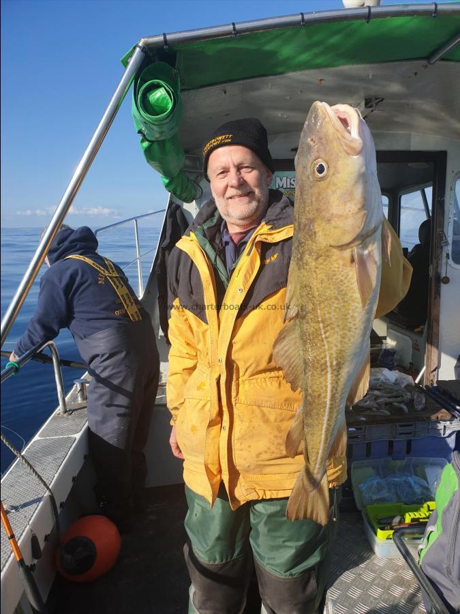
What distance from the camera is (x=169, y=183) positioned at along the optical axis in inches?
151

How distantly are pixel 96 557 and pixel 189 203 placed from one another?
4068mm

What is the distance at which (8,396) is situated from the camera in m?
9.00

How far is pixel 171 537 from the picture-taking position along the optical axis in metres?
3.63

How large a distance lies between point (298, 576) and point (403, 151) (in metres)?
4.81

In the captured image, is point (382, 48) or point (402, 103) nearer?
point (382, 48)

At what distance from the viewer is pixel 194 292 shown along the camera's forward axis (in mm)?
2105

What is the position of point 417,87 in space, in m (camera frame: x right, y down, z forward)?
(1.63, -1.91, 3.39)

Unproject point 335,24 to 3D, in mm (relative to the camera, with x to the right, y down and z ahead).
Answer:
(628, -1676, 2312)

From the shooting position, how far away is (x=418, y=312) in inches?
234

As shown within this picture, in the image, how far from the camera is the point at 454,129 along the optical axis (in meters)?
4.55

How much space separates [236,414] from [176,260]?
93 centimetres

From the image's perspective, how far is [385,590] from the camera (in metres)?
2.74

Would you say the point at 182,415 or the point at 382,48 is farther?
the point at 382,48

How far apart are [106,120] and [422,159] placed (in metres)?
4.37

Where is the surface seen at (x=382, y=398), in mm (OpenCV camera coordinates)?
(1545, 921, 3936)

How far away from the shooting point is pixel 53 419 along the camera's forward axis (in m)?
3.82

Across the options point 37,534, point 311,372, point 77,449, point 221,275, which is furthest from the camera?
point 77,449

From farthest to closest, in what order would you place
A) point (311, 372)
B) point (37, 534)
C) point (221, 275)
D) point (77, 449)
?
point (77, 449)
point (37, 534)
point (221, 275)
point (311, 372)

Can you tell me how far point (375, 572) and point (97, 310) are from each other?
10.3 ft

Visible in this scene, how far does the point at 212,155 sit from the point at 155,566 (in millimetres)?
3308

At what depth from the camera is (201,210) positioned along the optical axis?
2334 mm
